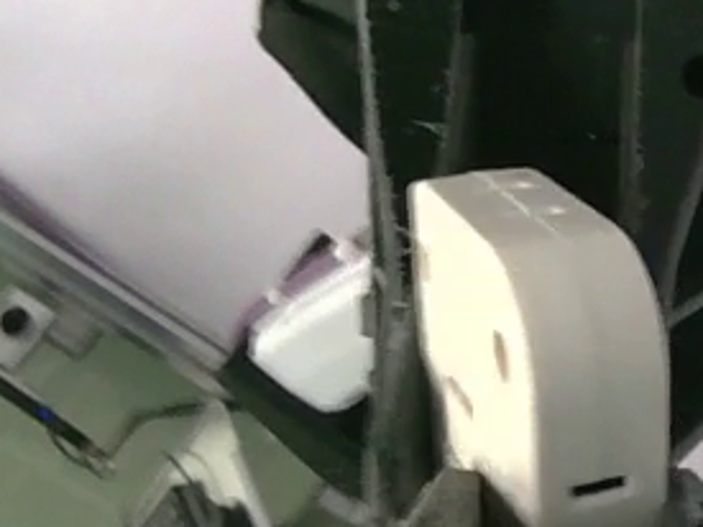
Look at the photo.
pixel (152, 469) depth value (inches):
36.2
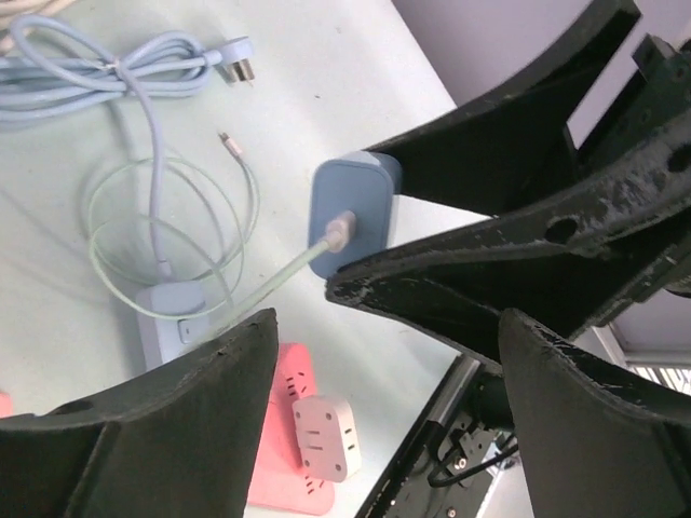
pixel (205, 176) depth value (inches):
16.6
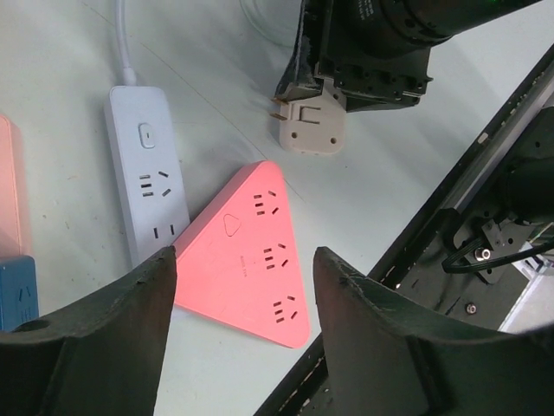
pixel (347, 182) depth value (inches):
13.9
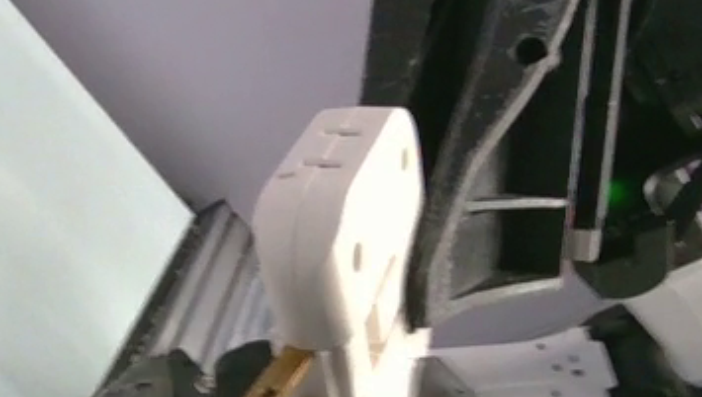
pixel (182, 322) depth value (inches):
27.2
